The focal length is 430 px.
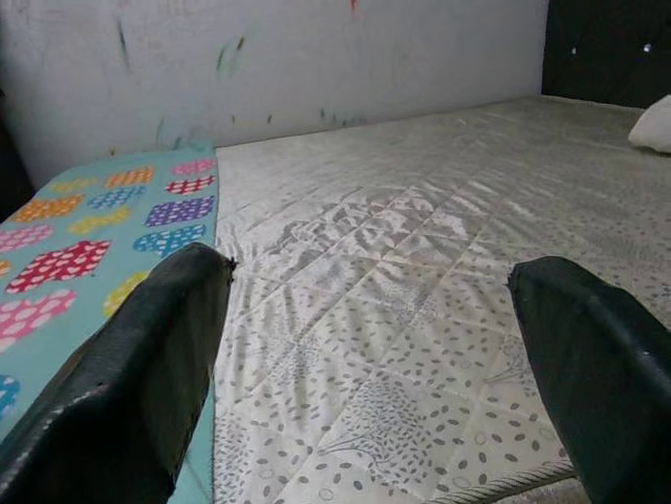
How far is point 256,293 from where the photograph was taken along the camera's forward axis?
0.548 m

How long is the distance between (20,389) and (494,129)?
118.3 cm

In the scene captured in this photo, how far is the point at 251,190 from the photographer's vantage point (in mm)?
945

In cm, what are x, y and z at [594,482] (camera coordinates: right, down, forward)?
(4.4, 3.9, 7.3)

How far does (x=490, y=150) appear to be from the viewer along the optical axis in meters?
1.016

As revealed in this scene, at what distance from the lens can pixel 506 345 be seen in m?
0.407

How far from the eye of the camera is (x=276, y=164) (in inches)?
43.89

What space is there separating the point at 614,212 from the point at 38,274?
890 millimetres

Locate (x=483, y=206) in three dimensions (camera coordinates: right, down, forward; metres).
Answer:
(0.246, -0.071, 0.714)

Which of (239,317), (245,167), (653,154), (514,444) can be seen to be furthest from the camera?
(245,167)

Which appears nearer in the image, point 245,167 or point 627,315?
point 627,315

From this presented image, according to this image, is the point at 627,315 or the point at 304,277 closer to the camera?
the point at 627,315

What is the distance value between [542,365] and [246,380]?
1.173 feet

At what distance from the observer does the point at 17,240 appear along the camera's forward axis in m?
0.810

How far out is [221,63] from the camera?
1.323 m

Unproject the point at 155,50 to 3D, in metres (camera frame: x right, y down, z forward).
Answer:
(-0.537, -0.590, 1.272)

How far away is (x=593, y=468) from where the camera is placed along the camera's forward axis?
7.3 cm

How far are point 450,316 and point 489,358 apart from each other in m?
0.071

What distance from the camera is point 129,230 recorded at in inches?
31.27

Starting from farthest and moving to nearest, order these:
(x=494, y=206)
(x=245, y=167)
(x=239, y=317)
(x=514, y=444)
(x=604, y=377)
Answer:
1. (x=245, y=167)
2. (x=494, y=206)
3. (x=239, y=317)
4. (x=514, y=444)
5. (x=604, y=377)

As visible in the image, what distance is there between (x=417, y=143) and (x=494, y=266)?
688 millimetres

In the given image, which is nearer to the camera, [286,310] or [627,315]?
[627,315]

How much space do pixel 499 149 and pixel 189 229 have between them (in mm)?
727
